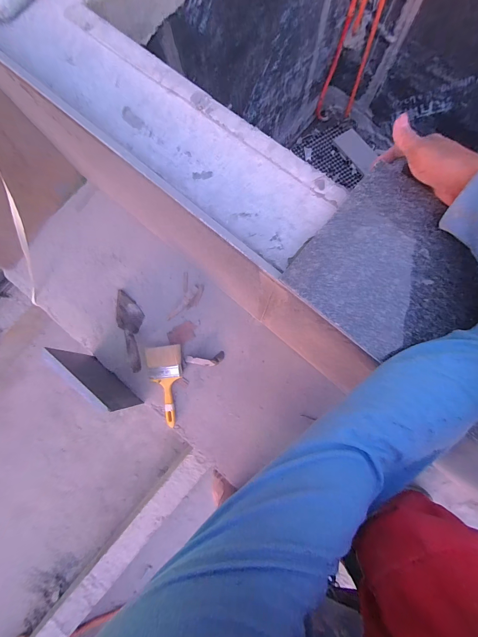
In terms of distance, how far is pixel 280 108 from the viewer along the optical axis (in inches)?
50.52

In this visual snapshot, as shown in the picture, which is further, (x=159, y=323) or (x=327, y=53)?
(x=327, y=53)

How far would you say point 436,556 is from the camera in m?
0.18

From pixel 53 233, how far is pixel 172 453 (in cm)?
110.0

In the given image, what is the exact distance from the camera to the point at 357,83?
4.501 ft

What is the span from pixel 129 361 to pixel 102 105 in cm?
55.3

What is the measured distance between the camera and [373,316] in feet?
1.03

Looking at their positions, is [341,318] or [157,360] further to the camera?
[157,360]

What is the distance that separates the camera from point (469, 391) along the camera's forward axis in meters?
0.24

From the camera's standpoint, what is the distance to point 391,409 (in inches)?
9.56

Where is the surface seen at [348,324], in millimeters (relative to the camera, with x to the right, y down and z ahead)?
(136, 7, 311)

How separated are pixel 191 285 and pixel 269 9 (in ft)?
3.10

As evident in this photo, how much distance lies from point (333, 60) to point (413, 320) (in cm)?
174.6

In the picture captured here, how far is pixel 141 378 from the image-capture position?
29.73 inches

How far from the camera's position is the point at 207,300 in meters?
0.78

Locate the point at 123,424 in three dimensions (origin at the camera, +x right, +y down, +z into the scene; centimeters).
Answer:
(-59.9, 55.3, 131.0)

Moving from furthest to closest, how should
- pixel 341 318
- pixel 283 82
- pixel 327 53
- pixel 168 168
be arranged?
1. pixel 327 53
2. pixel 283 82
3. pixel 168 168
4. pixel 341 318

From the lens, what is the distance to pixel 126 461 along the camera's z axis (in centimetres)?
126.9

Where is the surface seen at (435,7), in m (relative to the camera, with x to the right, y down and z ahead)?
(0.789, -1.251, 1.014)

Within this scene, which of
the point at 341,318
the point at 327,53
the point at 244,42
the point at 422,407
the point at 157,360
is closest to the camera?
the point at 422,407

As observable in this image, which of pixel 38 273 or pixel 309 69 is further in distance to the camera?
pixel 309 69

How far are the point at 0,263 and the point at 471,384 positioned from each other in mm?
1206

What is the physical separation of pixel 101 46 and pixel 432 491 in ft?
3.99
